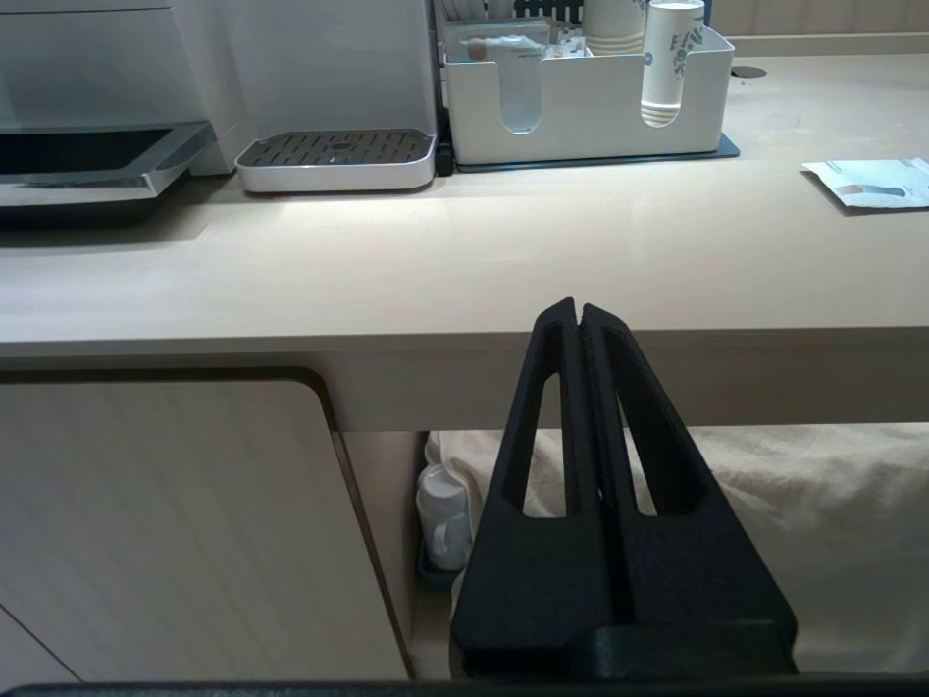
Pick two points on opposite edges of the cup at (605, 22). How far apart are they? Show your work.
Actual span ~ 6.6 cm
Endpoints: (582, 22), (645, 22)
Span in the image = 645 - 582 = 63 px
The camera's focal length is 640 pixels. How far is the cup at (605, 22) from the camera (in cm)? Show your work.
Depth = focal length * actual span / span in the image = 640 * 6.6 / 63 = 67.0 cm
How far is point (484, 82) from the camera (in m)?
0.604
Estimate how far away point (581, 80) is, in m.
0.609
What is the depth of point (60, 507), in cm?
56.5
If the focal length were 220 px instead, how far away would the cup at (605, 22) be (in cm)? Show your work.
Depth = focal length * actual span / span in the image = 220 * 6.6 / 63 = 23.0 cm
